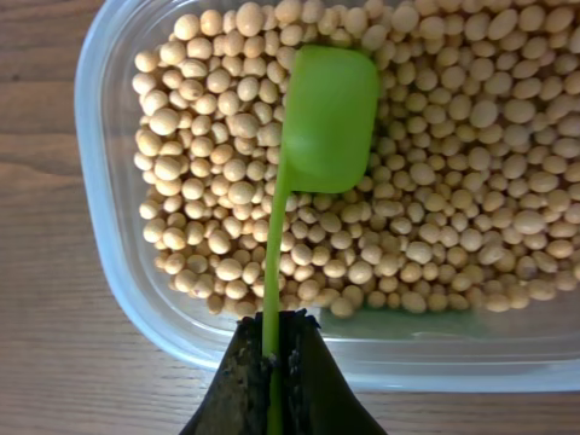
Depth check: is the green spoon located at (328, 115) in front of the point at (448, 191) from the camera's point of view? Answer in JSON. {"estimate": true}
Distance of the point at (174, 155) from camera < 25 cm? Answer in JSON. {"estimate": true}
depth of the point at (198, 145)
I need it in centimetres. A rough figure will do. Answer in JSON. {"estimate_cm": 12}
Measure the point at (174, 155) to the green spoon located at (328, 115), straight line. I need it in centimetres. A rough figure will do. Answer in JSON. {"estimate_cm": 5}
